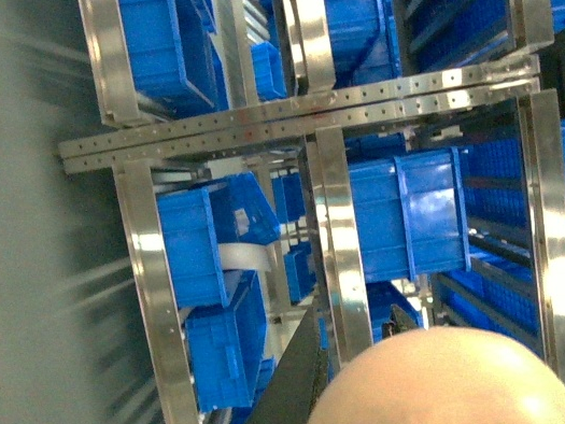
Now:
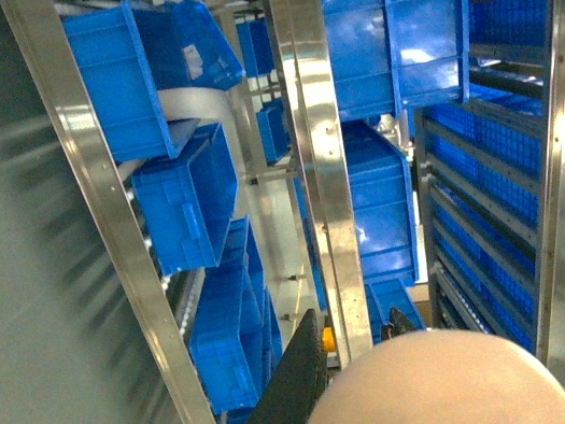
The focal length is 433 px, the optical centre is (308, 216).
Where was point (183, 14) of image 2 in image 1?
[238, 186]
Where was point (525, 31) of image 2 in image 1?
[512, 214]
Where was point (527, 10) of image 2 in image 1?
[514, 198]
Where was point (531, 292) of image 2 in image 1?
out of view
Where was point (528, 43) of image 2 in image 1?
[515, 223]
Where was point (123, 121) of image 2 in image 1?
[190, 275]
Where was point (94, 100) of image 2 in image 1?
[169, 259]
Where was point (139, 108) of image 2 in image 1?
[204, 265]
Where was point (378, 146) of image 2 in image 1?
[396, 301]
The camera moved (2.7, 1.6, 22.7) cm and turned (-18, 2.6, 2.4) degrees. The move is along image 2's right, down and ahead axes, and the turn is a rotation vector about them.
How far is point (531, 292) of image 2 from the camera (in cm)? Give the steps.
In image 1: out of view, so can't triangulate
Estimated depth ≈ 128.2 cm
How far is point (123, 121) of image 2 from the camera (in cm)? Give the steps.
In image 1: (190, 275)
Lens distortion: small
With the camera's turn undone = (190, 275) rotated by (18, -2.6, -2.4) degrees = (168, 143)
Parallax in x = 168 − 123 = 45 px
Pixels from centre = 168 − 308 = -140 px
Depth = (focal length × move right − pixels from centre × move ahead) / parallax = (433 × 2.7 − (-140) × 22.7) / 45 = (1169.1 − (-3178)) / 45 = 4347.1 / 45 = 96.6 cm
